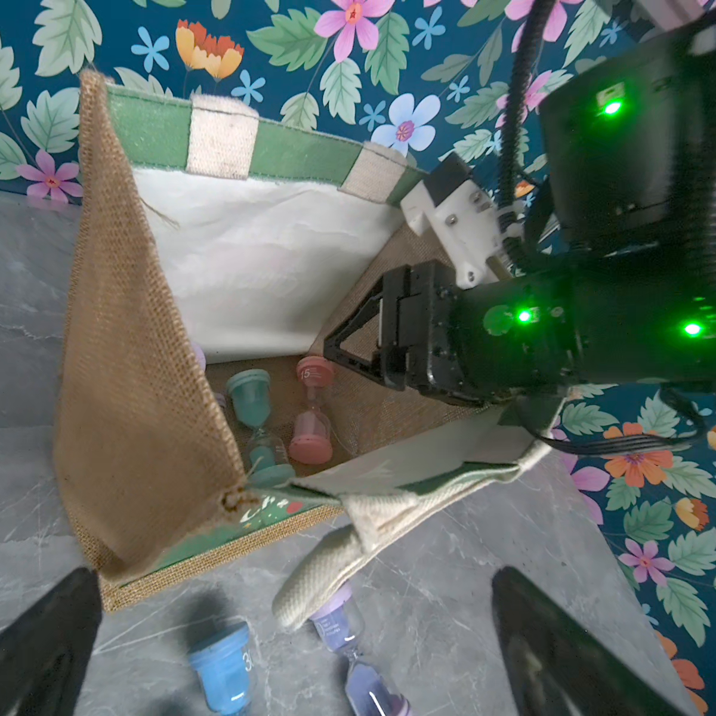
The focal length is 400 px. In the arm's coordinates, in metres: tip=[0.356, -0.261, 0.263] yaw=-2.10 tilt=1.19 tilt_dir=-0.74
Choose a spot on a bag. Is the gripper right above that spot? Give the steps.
Bag: at (239, 240)
Where the gripper would land: (131, 658)
Error right in the picture ≈ -0.009 m, ignoring height (the point only appears right of the landing spot because of the viewpoint)
Error up in the picture ≈ 0.221 m
Picture right, in the arm's axes = (cos(yaw), sin(yaw)) = (cos(-2.10), sin(-2.10)) = (-0.505, -0.863)
Picture up, in the arm's axes = (-sin(yaw), cos(yaw)) = (0.863, -0.505)
Move = error right × picture right + error up × picture up = -0.009 × (-0.505, -0.863) + 0.221 × (0.863, -0.505) = (0.195, -0.104) m
Goal = tip + move = (0.356, -0.261) + (0.195, -0.104) = (0.551, -0.365) m
Length of the move = √(0.195² + (-0.104)²) = 0.221 m
Lined up (within 0.02 m)? 0.221 ≥ 0.02, so no
